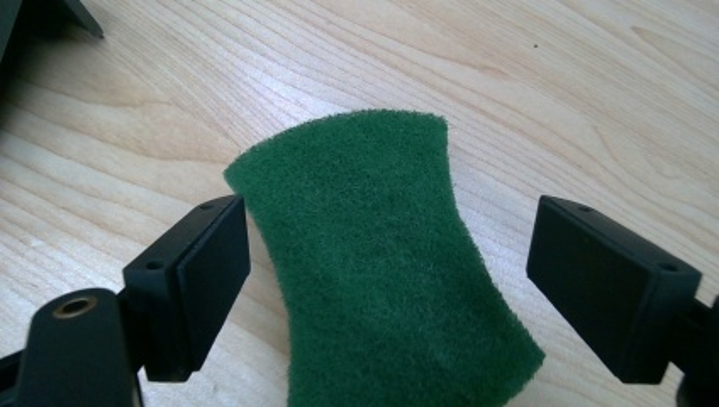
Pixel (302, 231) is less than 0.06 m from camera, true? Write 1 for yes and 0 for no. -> 0
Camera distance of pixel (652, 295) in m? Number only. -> 0.064
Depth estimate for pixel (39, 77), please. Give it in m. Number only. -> 0.149
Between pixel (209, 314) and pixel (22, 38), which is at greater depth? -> pixel (22, 38)
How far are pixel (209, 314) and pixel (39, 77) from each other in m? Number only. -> 0.145
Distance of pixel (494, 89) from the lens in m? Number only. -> 0.164
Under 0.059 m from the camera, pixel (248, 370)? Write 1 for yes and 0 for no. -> 0
